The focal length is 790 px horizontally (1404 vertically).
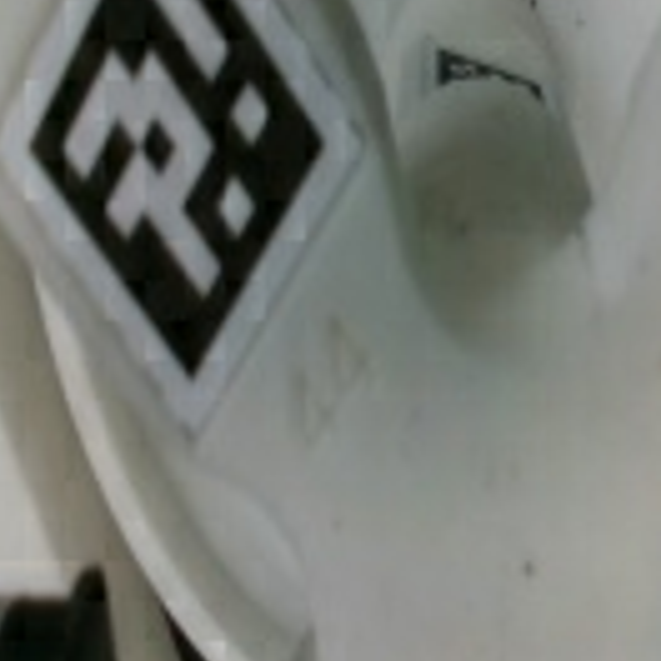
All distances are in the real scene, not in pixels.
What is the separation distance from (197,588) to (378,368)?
0.15 meters

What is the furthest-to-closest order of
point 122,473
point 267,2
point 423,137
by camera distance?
point 122,473, point 423,137, point 267,2

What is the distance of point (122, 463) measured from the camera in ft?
0.70

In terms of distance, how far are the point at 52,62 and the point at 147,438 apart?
0.486ft

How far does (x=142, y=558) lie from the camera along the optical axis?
219 mm

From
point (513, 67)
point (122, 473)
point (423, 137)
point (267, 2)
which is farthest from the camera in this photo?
point (122, 473)

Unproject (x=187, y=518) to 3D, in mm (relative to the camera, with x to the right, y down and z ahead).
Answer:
(-39, 29, 223)

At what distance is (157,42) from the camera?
0.07m

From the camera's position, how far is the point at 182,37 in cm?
7.4

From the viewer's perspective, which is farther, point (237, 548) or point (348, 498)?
point (237, 548)

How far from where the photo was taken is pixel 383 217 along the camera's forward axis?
76 mm

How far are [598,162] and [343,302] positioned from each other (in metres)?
0.12

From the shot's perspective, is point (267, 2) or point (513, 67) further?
point (513, 67)

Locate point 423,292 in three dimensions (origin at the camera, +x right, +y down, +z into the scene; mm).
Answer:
(9, -2, 78)

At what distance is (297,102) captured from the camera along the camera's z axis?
74 mm

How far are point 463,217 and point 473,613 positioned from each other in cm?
2.8

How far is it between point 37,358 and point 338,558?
14.0cm

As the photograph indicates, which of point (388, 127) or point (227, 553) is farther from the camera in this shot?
point (227, 553)

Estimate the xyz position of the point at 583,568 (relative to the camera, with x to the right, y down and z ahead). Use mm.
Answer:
(26, 14, 82)

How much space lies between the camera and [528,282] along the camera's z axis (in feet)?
0.25

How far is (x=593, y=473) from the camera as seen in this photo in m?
0.08

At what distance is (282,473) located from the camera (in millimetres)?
84

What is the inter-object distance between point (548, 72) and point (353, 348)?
0.11m
